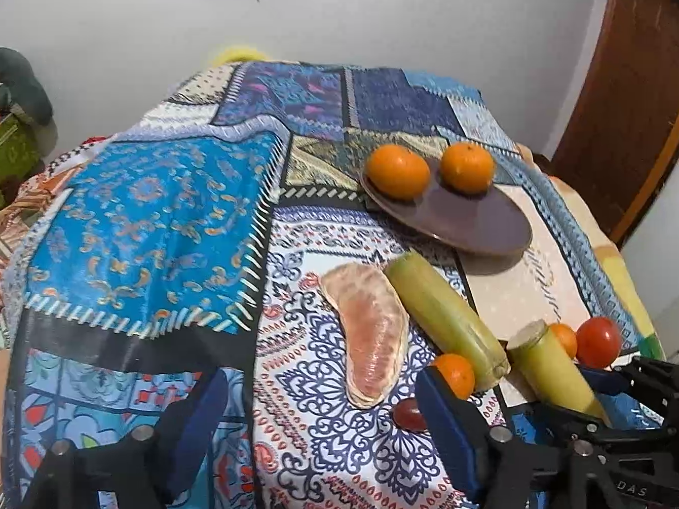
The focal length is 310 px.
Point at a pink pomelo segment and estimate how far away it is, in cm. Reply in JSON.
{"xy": [373, 338], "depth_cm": 19.1}
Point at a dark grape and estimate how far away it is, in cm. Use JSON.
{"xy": [409, 414], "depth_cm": 16.3}
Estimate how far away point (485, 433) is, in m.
0.070
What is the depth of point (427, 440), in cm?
16.3
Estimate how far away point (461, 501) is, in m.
0.130
